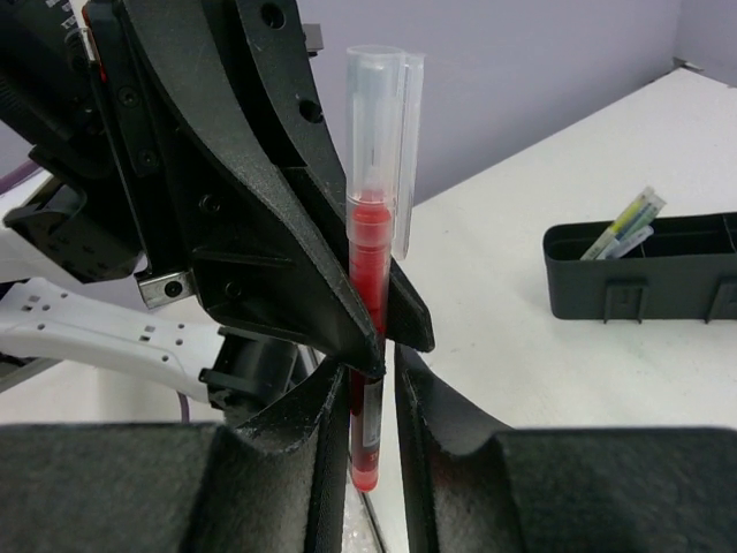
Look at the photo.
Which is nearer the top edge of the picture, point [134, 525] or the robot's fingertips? The robot's fingertips.
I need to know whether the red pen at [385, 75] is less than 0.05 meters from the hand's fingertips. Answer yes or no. No.
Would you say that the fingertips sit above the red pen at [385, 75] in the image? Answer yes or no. No.
